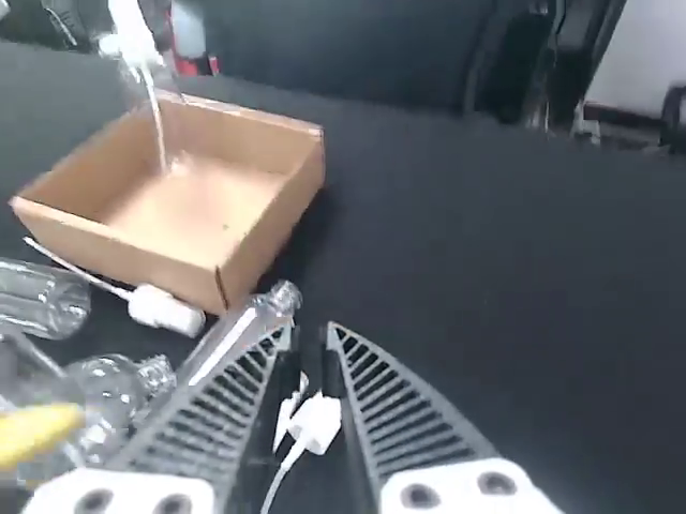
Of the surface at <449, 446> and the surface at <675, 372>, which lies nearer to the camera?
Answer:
The surface at <449, 446>
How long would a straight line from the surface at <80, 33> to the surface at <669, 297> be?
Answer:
223.0 centimeters
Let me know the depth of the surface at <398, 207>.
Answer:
35.0 centimeters
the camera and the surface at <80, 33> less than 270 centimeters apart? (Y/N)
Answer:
Y
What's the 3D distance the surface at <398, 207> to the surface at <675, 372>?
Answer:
19.1 centimeters
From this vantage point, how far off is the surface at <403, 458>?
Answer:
8.4 centimeters
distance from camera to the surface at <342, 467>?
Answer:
24.1 centimeters
